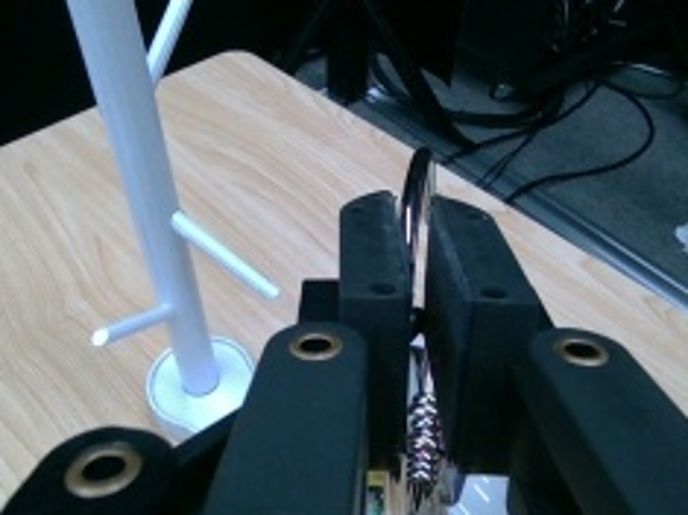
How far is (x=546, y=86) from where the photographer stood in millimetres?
1600

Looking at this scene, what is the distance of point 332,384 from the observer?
2.56 inches

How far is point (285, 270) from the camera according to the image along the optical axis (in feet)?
1.399

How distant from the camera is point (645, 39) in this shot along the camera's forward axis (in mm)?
1755

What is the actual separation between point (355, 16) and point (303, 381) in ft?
5.065

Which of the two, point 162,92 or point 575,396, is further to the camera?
point 162,92

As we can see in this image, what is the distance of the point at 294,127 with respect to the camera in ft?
1.763

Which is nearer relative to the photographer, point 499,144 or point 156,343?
point 156,343

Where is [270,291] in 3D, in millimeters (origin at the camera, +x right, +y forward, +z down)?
(-31, 270, 14)

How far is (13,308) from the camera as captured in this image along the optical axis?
40.9cm

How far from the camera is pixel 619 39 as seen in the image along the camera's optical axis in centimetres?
167.1

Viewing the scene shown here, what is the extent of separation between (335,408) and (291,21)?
154.9 centimetres

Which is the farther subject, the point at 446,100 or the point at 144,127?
the point at 446,100

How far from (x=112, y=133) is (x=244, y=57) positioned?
0.416 metres

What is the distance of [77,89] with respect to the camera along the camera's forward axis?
112.8 cm

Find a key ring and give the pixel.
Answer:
(414, 188)

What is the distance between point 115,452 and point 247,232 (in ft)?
1.306

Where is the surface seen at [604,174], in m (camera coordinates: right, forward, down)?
(0.618, 1.483, -0.198)
